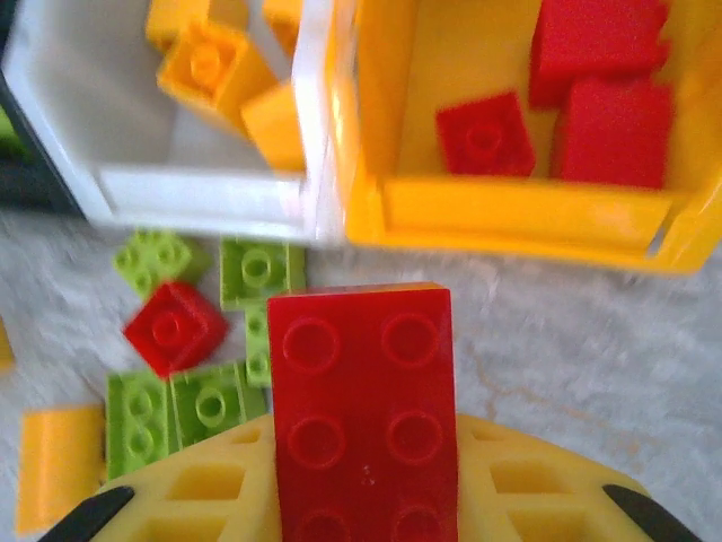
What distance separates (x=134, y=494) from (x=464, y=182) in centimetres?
12.4

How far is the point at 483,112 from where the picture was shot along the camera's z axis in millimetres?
170

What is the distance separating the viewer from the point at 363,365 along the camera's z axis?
6.4 centimetres

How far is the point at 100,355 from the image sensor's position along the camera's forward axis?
0.221 metres

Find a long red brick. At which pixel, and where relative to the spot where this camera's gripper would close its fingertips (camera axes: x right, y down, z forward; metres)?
(363, 412), offset (-0.001, -0.015, -0.029)

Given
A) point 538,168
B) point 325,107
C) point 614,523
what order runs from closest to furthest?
point 614,523 < point 325,107 < point 538,168

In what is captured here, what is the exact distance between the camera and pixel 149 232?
0.200m

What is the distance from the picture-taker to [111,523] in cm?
5.5

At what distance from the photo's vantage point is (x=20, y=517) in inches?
6.96

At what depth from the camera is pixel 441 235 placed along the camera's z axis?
157 mm

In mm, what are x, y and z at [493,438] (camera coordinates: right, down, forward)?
(24, 30, 79)

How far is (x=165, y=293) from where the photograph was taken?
0.193 metres

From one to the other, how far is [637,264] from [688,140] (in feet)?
0.136

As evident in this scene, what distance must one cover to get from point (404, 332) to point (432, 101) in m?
0.161

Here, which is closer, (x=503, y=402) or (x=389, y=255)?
(x=503, y=402)

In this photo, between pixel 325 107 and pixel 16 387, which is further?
pixel 16 387

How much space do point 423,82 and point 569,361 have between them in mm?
136

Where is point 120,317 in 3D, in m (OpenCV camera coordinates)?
(-0.123, 0.024, 0.222)
